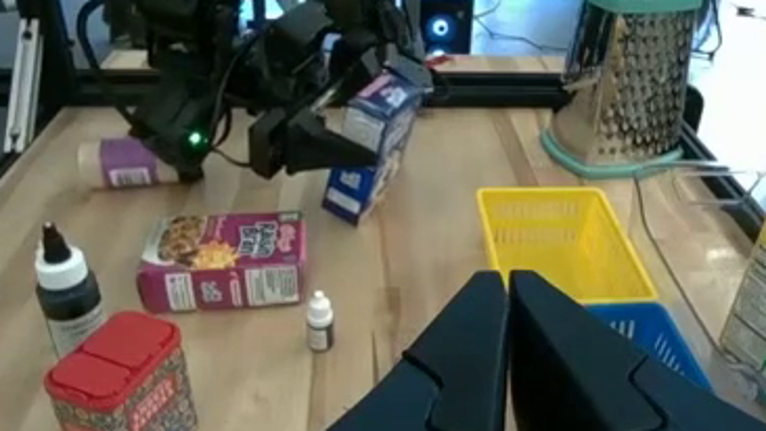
If the blue box at (381, 109) were picked up and set down at the pink carton at (222, 260), it would have traveled across the image to the left.
the blue box at (381, 109) is the destination; in depth from the camera, the red Smoked Paprika tin at (116, 386) goes farther
With the red Smoked Paprika tin at (116, 386) as the reference, the blue box at (381, 109) lies to the right in the picture.
The answer for where the red Smoked Paprika tin at (116, 386) is vertically in the image relative to the pink carton at (222, 260) is down.
Sliding the blue box at (381, 109) over to the red Smoked Paprika tin at (116, 386) would move it in the image in this vertical direction: down.
